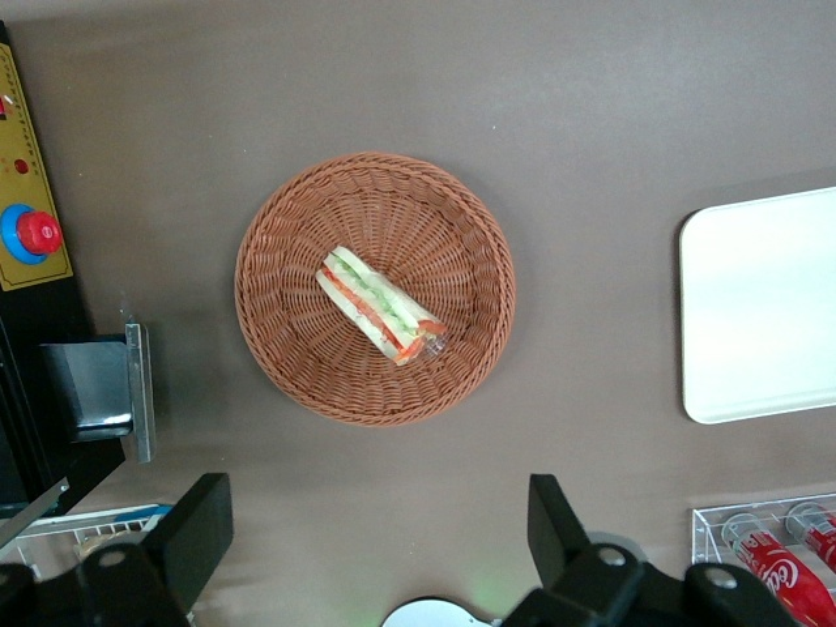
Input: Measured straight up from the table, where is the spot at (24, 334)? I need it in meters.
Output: About 0.101 m.
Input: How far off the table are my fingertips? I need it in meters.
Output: About 0.430 m.
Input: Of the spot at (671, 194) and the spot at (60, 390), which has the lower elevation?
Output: The spot at (671, 194).
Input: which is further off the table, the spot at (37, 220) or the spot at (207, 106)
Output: The spot at (37, 220).
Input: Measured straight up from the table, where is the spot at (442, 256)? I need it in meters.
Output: About 0.016 m.
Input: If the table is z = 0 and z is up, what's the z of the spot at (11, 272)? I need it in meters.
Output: About 0.094 m.
